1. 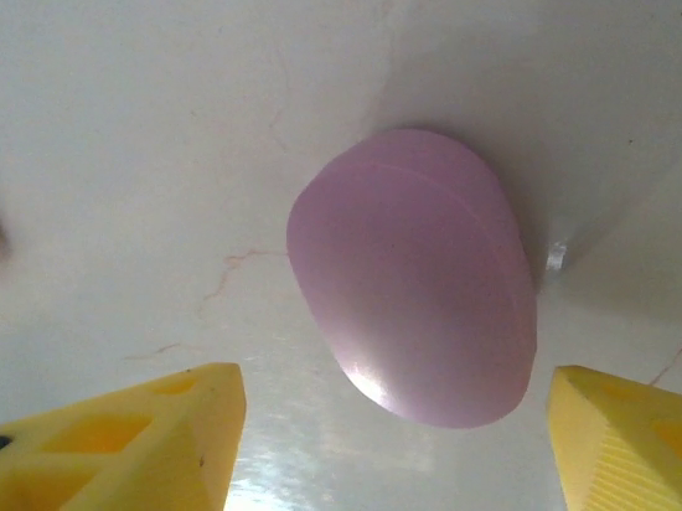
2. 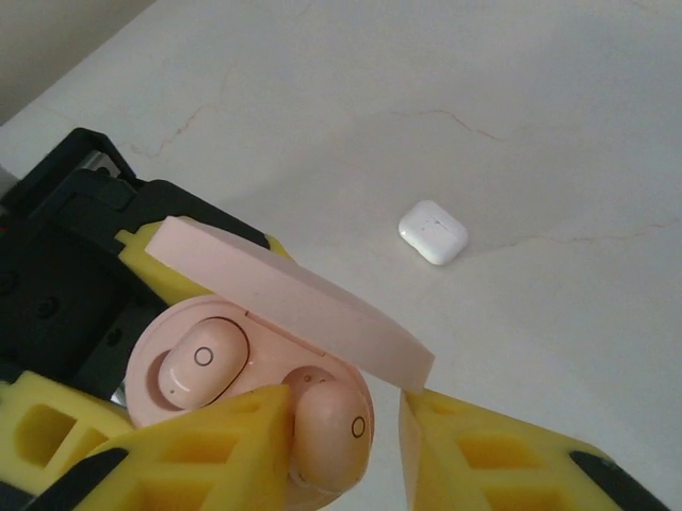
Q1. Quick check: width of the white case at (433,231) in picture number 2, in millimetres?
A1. 58 millimeters, roughly.

